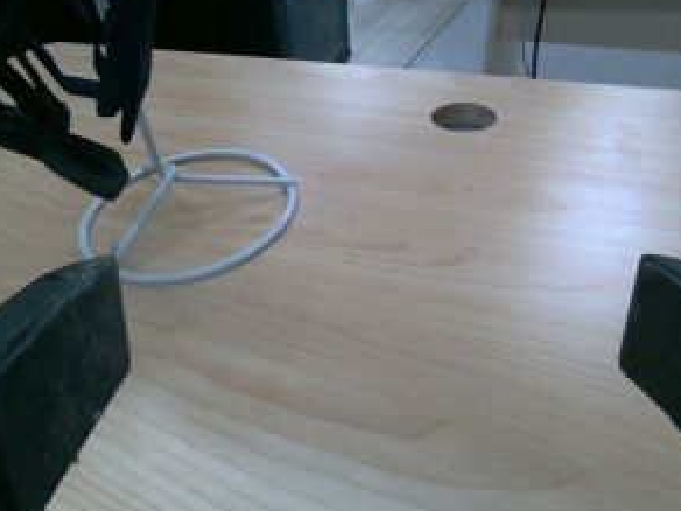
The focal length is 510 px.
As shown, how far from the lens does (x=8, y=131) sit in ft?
0.685

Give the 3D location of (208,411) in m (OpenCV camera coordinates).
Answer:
(-0.055, 0.065, 0.212)

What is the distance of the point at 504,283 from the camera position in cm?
25.5

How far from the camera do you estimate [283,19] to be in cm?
150.9

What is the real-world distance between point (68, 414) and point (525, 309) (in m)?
0.211

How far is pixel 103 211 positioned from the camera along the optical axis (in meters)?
0.331

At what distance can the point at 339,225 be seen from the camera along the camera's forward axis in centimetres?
30.1

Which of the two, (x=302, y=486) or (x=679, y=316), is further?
(x=302, y=486)

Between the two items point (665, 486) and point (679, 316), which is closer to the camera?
point (679, 316)

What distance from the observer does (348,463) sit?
0.627ft

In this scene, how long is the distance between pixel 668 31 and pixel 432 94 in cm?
117.7

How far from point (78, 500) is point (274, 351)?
9.4 cm

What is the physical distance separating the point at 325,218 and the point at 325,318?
0.265 feet

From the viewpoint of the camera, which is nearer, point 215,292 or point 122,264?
point 215,292

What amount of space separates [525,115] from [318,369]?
27.1 centimetres

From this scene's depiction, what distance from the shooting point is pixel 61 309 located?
72mm

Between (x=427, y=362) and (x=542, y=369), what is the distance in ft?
0.156

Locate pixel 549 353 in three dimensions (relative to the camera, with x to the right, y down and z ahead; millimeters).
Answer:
(90, 42, 222)

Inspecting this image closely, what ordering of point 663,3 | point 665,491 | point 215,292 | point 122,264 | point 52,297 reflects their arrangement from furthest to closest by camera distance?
point 663,3 → point 122,264 → point 215,292 → point 665,491 → point 52,297

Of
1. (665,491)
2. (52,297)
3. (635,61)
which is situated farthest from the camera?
(635,61)

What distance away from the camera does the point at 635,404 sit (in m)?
0.201

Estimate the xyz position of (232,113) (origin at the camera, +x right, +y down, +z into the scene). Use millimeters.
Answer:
(-93, -121, 428)

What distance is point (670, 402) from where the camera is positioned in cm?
8.2
